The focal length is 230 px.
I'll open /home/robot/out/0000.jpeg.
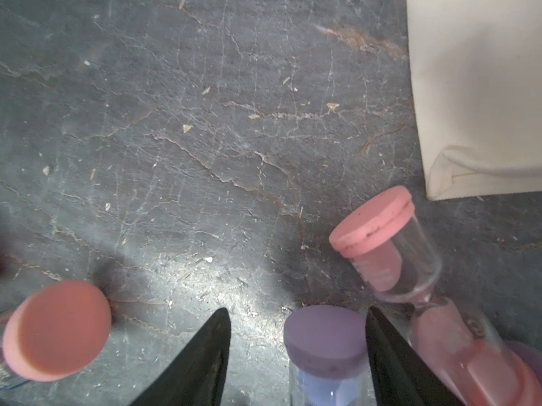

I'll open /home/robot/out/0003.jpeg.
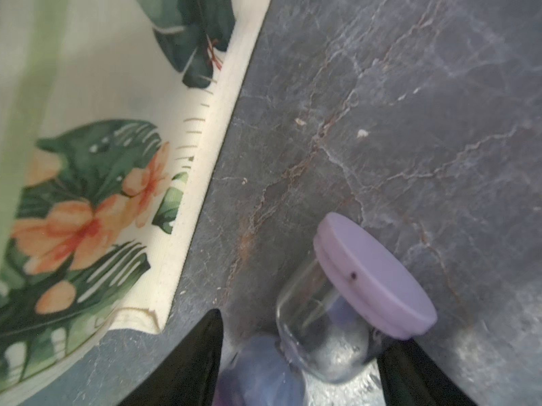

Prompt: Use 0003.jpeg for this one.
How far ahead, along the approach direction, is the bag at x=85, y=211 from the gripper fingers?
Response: 0.2 inches

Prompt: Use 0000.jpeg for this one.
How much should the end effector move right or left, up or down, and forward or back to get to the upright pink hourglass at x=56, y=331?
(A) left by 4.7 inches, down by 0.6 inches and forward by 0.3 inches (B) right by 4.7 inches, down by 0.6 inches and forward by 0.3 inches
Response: A

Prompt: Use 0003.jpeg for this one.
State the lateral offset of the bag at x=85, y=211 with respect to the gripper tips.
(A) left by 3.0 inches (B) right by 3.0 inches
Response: A

